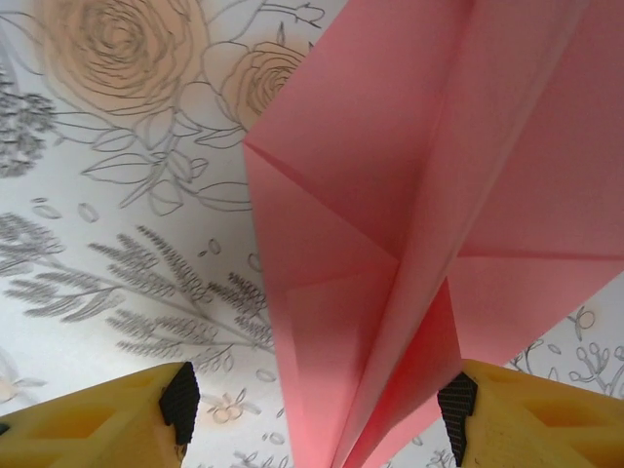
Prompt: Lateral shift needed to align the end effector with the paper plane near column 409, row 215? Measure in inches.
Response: 1.1 inches right

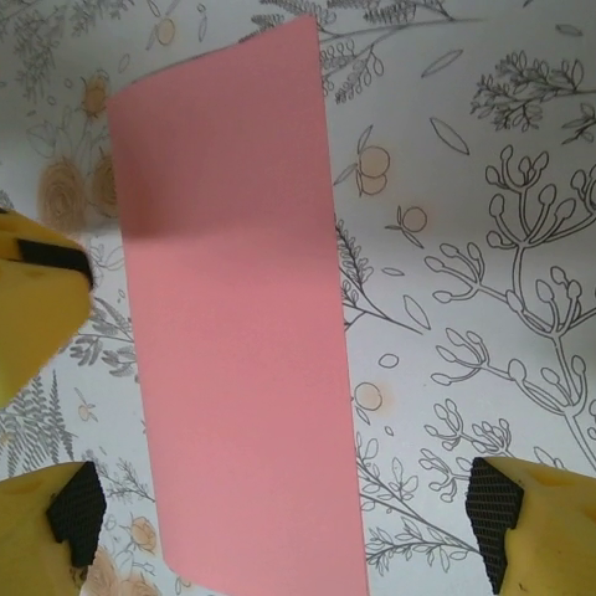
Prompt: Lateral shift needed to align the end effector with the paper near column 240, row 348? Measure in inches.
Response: 0.6 inches left

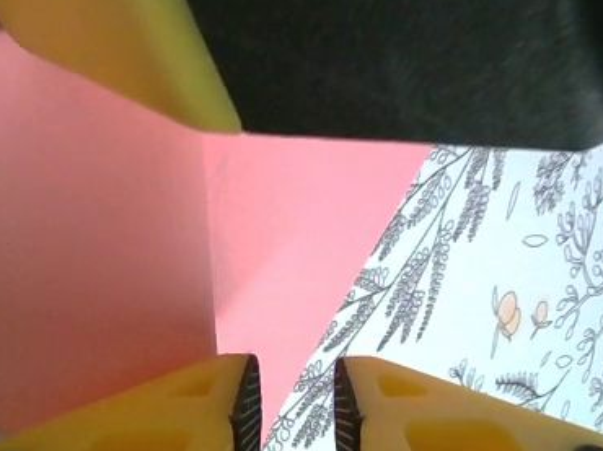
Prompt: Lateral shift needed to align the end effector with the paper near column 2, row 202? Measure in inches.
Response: 1.5 inches left

